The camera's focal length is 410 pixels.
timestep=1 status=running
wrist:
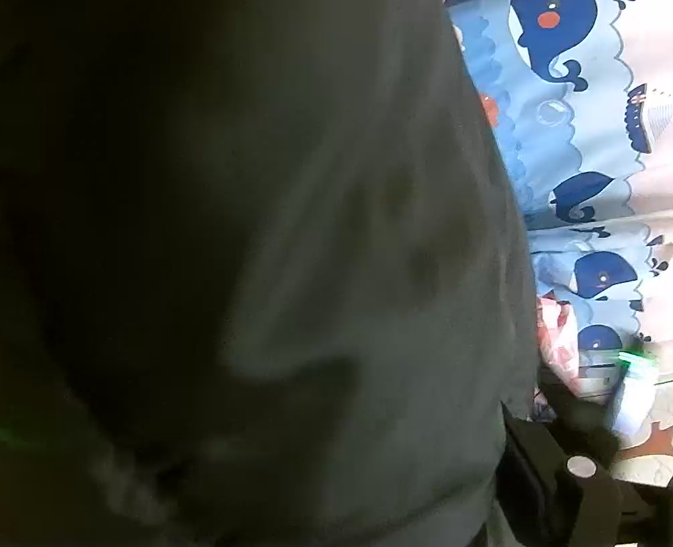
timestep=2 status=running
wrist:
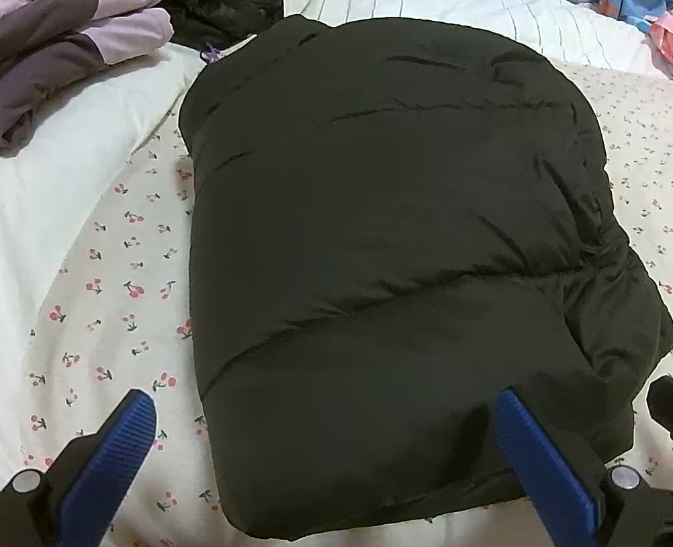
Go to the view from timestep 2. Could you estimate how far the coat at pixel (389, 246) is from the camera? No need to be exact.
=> The camera is 15 centimetres from the coat at pixel (389, 246).
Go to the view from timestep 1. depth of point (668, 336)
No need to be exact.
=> 118 centimetres.
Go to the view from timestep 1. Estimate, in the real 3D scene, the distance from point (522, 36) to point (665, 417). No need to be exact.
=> Close to 166 centimetres.
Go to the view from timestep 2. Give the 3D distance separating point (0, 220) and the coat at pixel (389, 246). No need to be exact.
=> Estimated: 31 centimetres.
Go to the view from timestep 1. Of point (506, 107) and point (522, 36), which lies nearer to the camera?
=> Point (522, 36), it seems.
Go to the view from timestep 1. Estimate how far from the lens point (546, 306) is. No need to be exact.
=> Roughly 92 centimetres from the viewpoint.
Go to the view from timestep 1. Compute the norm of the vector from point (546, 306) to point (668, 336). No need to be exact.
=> About 81 centimetres, straight-line.
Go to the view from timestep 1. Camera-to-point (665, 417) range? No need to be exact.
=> That's 133 centimetres.
